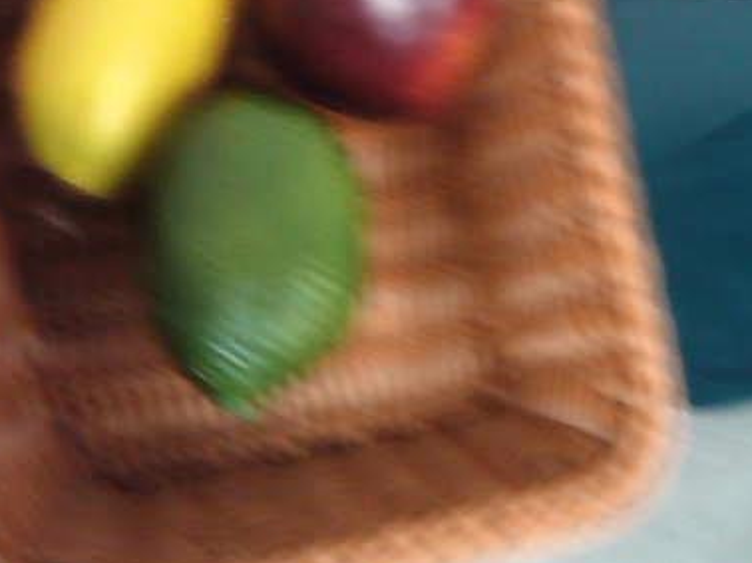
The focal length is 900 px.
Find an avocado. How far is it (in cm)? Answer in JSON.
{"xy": [257, 247], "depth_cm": 23.0}
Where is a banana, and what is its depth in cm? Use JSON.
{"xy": [112, 40], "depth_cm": 23.4}
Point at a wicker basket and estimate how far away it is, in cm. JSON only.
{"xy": [627, 440], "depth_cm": 25.6}
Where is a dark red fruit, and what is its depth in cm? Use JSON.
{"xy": [382, 0], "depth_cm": 23.7}
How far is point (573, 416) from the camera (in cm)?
26.8
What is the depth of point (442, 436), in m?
0.290
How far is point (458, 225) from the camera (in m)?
0.293
